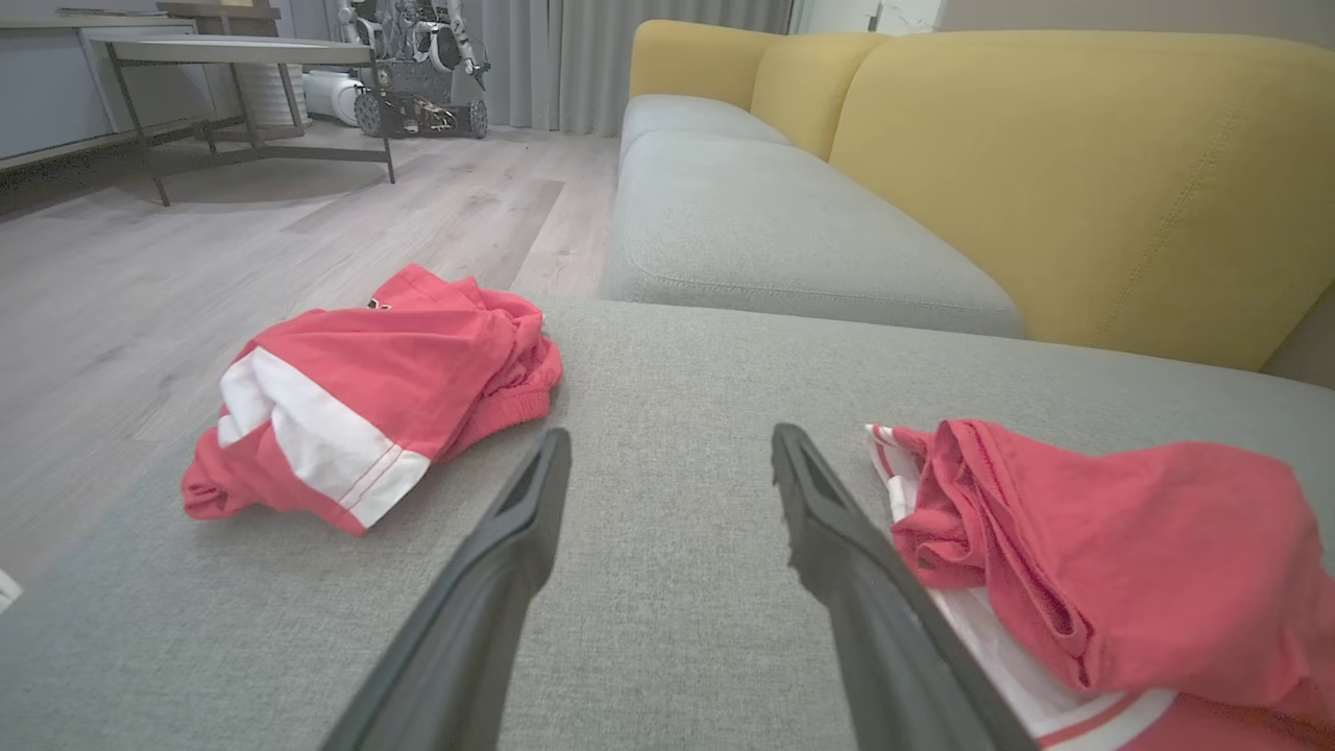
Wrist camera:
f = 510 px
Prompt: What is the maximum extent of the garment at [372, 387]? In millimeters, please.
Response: 202 millimeters

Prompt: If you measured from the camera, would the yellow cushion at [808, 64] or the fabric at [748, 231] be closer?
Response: The fabric

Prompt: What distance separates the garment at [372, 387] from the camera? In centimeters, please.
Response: 22.7 centimeters

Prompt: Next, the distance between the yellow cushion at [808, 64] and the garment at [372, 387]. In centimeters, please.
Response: 200.3 centimeters

